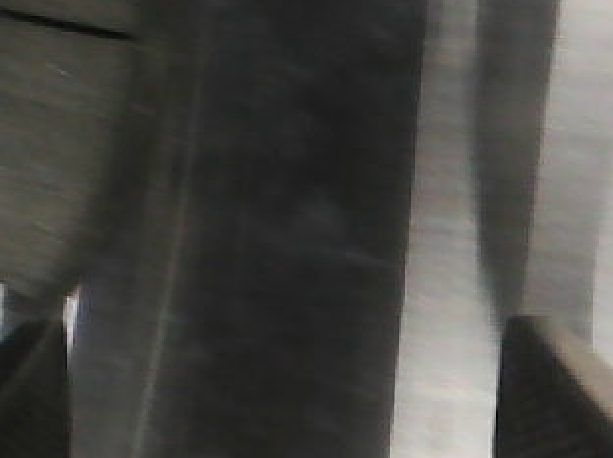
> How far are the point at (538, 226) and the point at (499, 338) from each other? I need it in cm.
2.4
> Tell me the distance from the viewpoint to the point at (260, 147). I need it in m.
0.195
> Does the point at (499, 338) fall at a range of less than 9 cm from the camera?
no
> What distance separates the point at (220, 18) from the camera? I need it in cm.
19.0
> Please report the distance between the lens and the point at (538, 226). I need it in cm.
19.5
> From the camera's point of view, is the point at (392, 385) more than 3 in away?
yes
